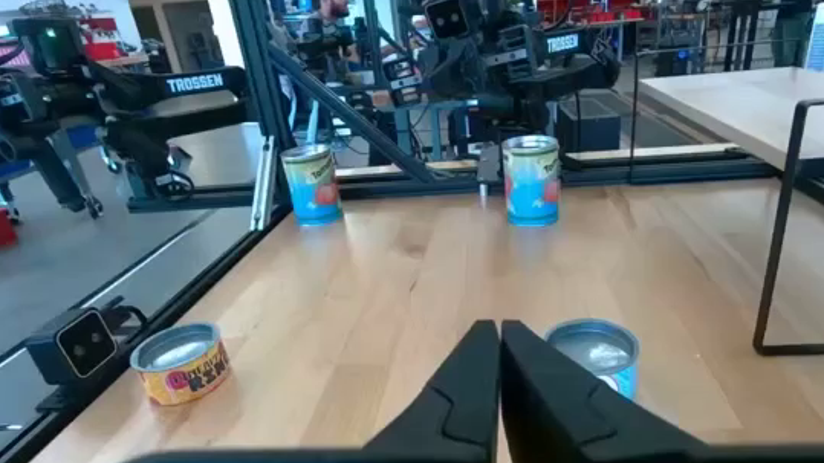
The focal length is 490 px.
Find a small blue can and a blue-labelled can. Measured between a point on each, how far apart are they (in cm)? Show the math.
Small blue can: pixel (596, 341), depth: about 34.9 cm
Blue-labelled can: pixel (531, 164), depth: about 58.3 cm
Offset in the image plane: about 17.1 cm
Depth offset = 58.3 - 34.9 = 23.4 cm
Straight-line distance = sqrt(offset in the image plane^2 + depth offset^2) = sqrt(17.1^2 + 23.4^2) = 29.0 cm
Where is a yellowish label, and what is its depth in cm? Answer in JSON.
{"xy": [175, 385], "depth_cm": 36.8}
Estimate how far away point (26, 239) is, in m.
2.902
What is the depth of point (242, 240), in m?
0.652
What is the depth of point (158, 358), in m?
0.376
